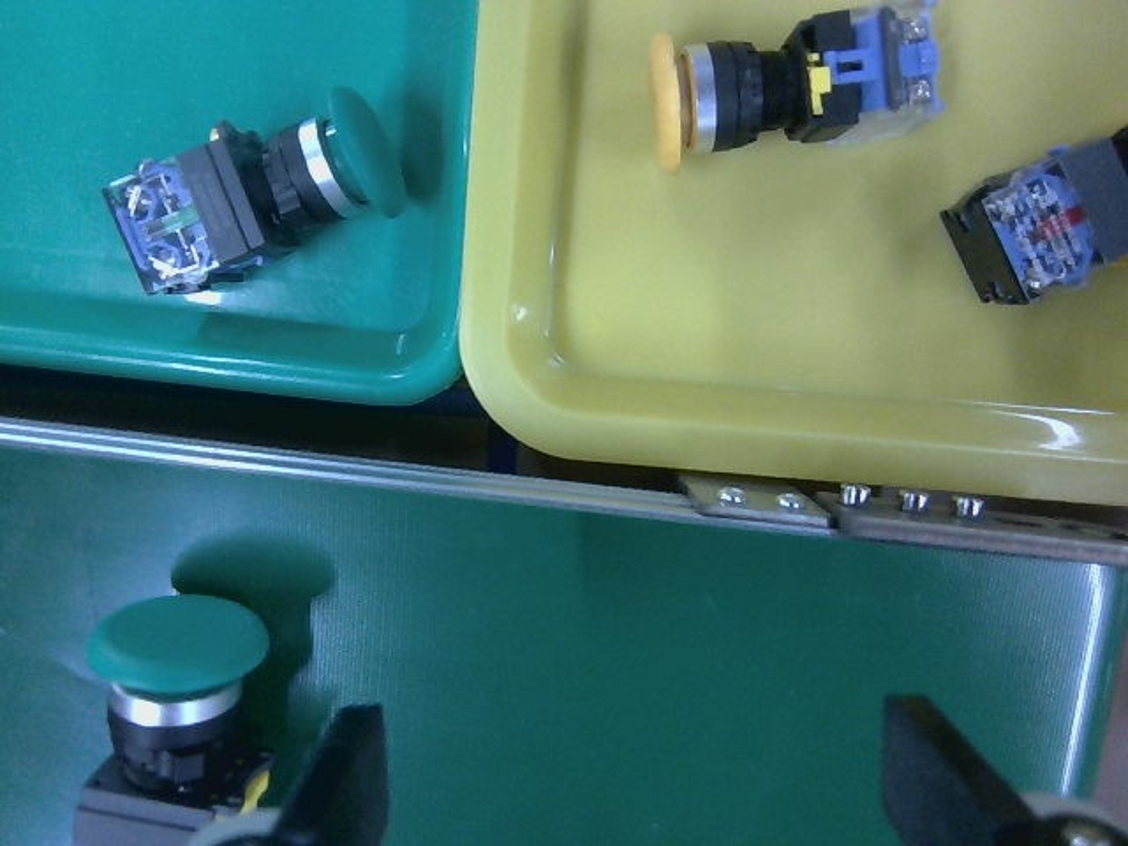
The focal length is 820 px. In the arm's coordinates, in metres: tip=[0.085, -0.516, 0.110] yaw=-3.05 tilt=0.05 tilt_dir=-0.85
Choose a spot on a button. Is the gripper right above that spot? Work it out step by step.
Button: pixel (178, 707)
Spot straight below the gripper: (621, 643)
Offset right in the picture: about -0.105 m
Offset up in the picture: about -0.009 m
Picture right, in the arm's axes = (cos(yaw), sin(yaw)) = (cos(-3.05), sin(-3.05)) = (-0.996, -0.091)
Picture up, in the arm's axes = (-sin(yaw), cos(yaw)) = (0.091, -0.996)
Move = offset right * picture right + offset up * picture up = -0.105 * (-0.996, -0.091) + (-0.009) * (0.091, -0.996) = (0.104, 0.019) m
Goal = tip + move = (0.085, -0.516) + (0.104, 0.019) = (0.189, -0.497) m
Length of the move = sqrt(0.104^2 + 0.019^2) = 0.106 m
Lined up (within 0.02 m)? 0.106 >= 0.02, so no
